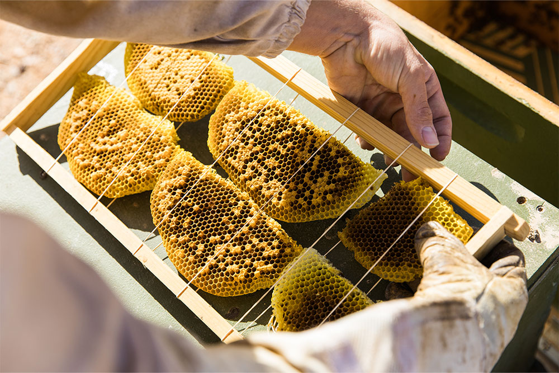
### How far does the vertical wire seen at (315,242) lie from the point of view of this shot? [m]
About 0.421 m.

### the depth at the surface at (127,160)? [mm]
Maybe 498 mm.

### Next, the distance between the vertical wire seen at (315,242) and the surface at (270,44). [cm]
Around 14.4 cm, point to point.

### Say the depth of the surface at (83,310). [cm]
About 26.8 cm from the camera.

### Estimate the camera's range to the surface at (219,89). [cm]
Looks like 50.8 cm.

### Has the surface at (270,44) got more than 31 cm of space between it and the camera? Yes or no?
Yes.

